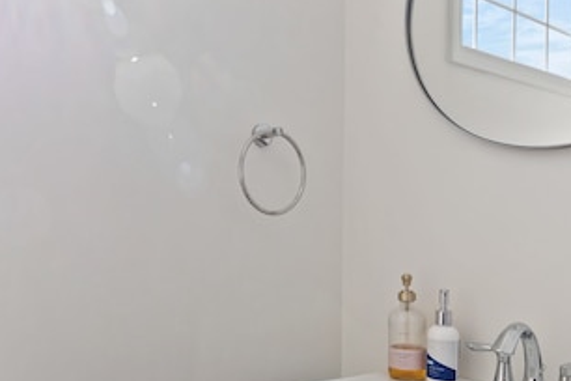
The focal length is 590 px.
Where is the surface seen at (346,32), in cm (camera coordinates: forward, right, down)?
(156, 14, -39)

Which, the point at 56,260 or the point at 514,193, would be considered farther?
the point at 514,193

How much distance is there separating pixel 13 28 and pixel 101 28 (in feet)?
0.54

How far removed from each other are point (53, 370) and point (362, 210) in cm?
81

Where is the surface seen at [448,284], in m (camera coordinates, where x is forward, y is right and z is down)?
(1.28, 0.34, 0.20)

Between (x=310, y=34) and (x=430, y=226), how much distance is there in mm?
543

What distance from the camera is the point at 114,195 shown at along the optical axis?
1105 millimetres

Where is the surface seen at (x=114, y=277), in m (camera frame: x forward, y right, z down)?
(1.09, -0.33, 0.17)

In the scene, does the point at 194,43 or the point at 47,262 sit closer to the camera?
the point at 47,262

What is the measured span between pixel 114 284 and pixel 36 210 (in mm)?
206

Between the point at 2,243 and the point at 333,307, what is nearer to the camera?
the point at 2,243

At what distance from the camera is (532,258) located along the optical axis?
1162 millimetres

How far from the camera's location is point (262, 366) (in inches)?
52.0

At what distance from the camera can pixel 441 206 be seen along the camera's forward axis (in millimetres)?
1317

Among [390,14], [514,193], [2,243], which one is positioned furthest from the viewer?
[390,14]

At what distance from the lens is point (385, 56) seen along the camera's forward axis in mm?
1453

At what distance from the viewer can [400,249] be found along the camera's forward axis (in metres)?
1.38

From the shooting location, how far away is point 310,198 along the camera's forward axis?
1.45 m

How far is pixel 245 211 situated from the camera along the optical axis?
1314 mm

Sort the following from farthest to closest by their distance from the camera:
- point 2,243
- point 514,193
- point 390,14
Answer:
point 390,14 → point 514,193 → point 2,243

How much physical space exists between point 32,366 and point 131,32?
0.65m

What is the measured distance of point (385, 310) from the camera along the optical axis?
139cm

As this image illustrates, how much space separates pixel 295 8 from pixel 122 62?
50 cm
